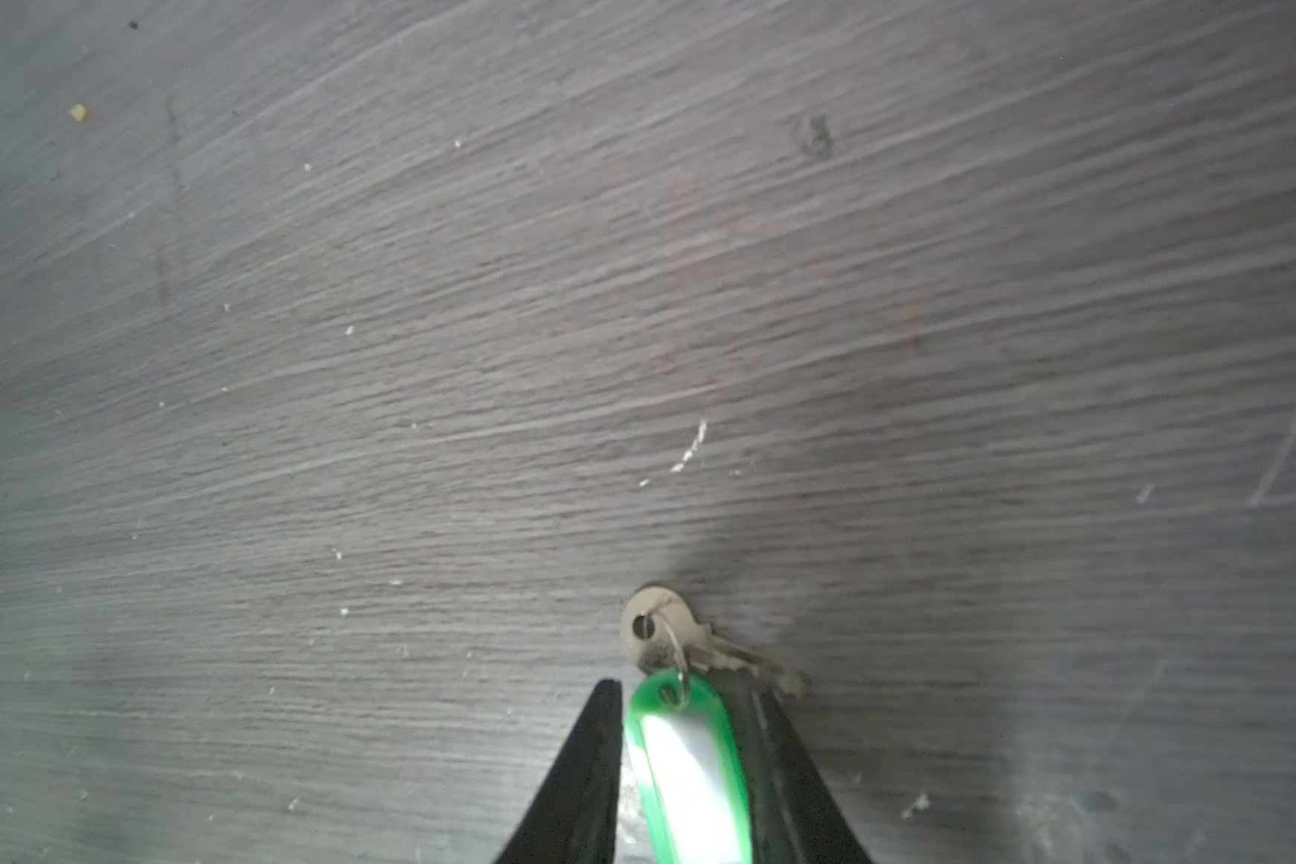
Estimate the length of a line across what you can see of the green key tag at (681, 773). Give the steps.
Real span ~ 2.0 cm
Edge pixels: (638, 784), (739, 759)
Span in pixels = sqrt((739 - 638)**2 + (784 - 759)**2) = 104 px
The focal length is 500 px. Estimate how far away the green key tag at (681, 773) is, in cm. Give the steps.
Distance from the camera = focal length * real span / span in pixels = 500 * 2.0 / 104 = 9.6 cm
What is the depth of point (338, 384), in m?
0.134
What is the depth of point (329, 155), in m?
0.134
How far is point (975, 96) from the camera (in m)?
0.083
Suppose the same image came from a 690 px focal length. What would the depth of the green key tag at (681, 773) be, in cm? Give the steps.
Distance from the camera = focal length * real span / span in pixels = 690 * 2.0 / 104 = 13.3 cm
